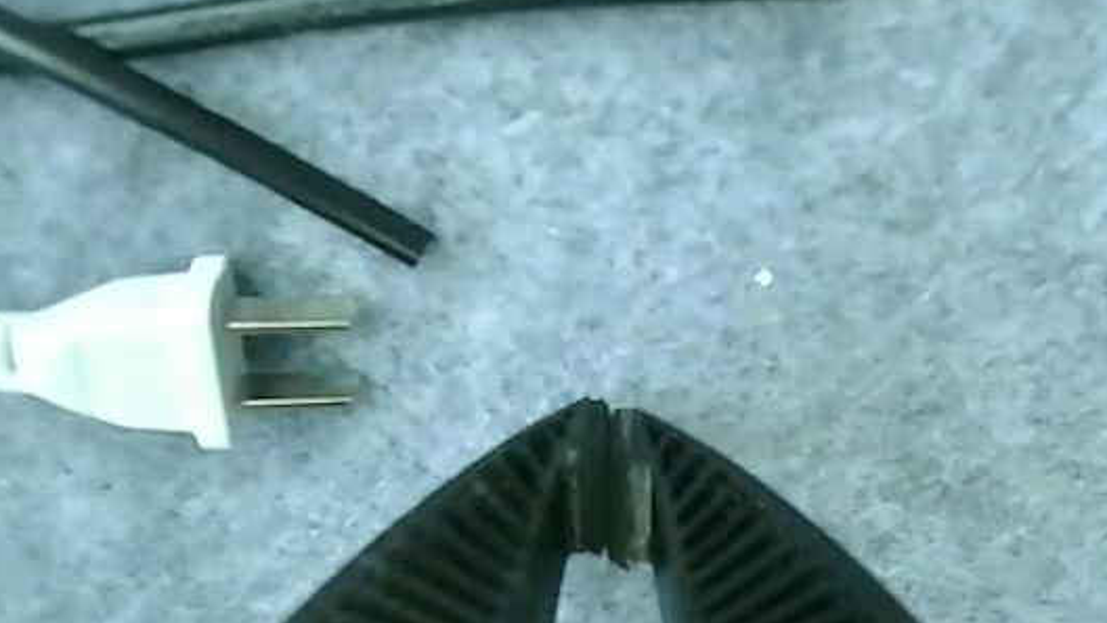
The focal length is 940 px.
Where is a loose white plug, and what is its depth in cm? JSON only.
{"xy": [137, 353], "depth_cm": 11.3}
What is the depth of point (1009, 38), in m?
0.105
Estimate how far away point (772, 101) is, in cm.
10.9
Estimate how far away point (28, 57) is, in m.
0.101
